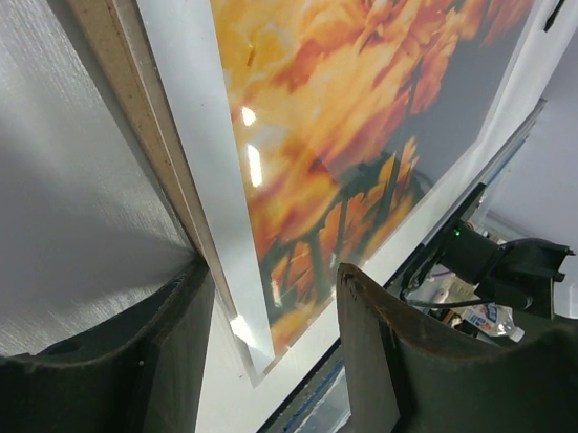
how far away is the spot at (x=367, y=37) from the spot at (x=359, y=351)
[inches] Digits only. 4.2
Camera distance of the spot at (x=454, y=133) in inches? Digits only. 12.3
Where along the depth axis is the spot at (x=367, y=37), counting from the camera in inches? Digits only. 5.8
